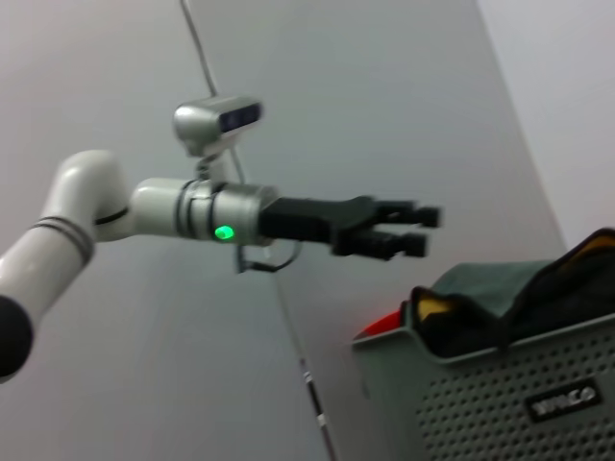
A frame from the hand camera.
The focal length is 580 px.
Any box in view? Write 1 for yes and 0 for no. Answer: 1
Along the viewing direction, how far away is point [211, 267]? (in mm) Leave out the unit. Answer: 741
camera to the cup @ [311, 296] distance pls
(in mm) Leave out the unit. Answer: cup not found
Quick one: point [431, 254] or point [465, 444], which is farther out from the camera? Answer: point [431, 254]
